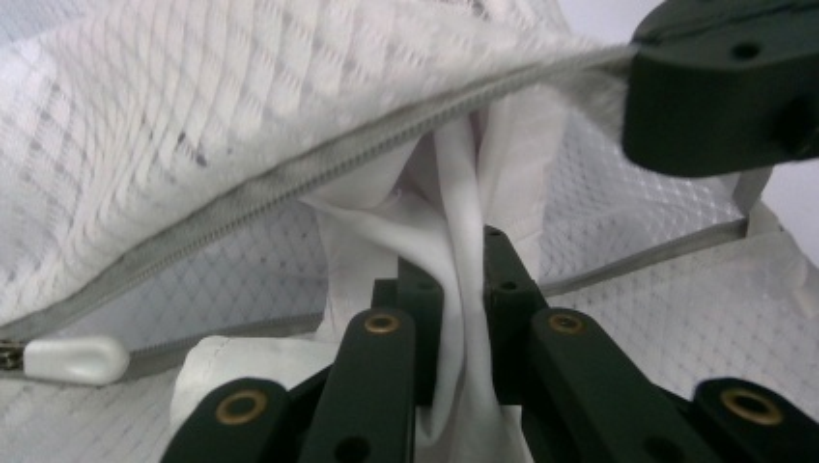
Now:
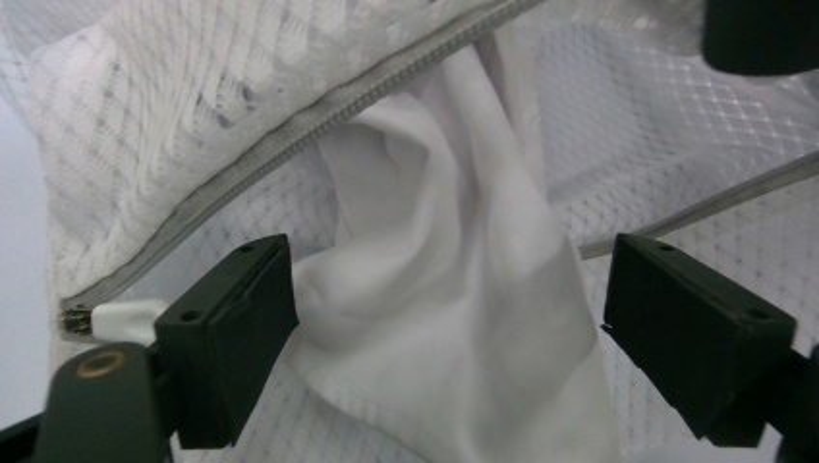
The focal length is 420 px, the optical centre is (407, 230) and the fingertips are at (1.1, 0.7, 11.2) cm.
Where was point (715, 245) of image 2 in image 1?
[633, 300]
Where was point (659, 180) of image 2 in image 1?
[593, 231]
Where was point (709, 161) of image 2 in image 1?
[638, 217]
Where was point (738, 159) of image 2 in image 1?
[663, 218]
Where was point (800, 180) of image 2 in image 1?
[704, 248]
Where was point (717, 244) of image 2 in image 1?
[635, 298]
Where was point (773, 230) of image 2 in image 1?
[680, 291]
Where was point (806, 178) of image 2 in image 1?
[709, 247]
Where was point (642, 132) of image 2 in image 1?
[584, 182]
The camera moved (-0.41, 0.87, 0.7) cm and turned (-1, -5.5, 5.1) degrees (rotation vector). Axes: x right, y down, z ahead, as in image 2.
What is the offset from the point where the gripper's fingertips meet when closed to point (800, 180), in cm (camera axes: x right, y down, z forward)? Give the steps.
In image 1: (704, 248)
Lens distortion: small
Corrected for the turn = (704, 248) rotated by (1, 5.5, -5.1) degrees = (769, 211)
Shift in x = 769 − 800 = -31 px
Pixels from centre = 769 − 407 = 362 px
Depth = (focal length × move right − pixels from centre × move ahead) ÷ shift = (420 × (-0.41) − 362 × 0.7) ÷ (-31) = (-172.2 − 253.4) ÷ (-31) = -425.6 ÷ (-31) = 13.7 cm
Right of the camera ≈ 13.0 cm
Down from the camera ≈ -1.7 cm
Offset = (right, down, depth) − fingertips = (13.0, -1.7, 13.7) − (1.1, 0.7, 11.2) = (11.9, -2.4, 2.5) cm
Between the fingers? no
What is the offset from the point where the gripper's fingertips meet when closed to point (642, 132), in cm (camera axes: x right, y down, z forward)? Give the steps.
In image 1: (584, 182)
Lens distortion: small
Corrected for the turn = (584, 182) rotated by (1, 5.5, -5.1) degrees = (628, 154)
Shift in y = 154 − 132 = 22 px
Pixels from centre = 154 − 230 = -76 px
Depth = (focal length × move down − pixels from centre × move ahead) ÷ shift = (420 × 0.87 − (-76) × 0.7) ÷ 22 = (365.4 − (-53.2)) ÷ 22 = 418.6 ÷ 22 = 19.0 cm
Right of the camera = (x − centre x) × depth ÷ focal length = (642 − 407) × 19.0 ÷ 420 = 10.6 cm
Down from the camera = (y − centre y) × depth ÷ focal length = (132 − 230) × 19.0 ÷ 420 = -4.4 cm
Offset = (right, down, depth) − fingertips = (10.6, -4.4, 19.0) − (1.1, 0.7, 11.2) = (9.5, -5.1, 7.8) cm
Between the fingers? no
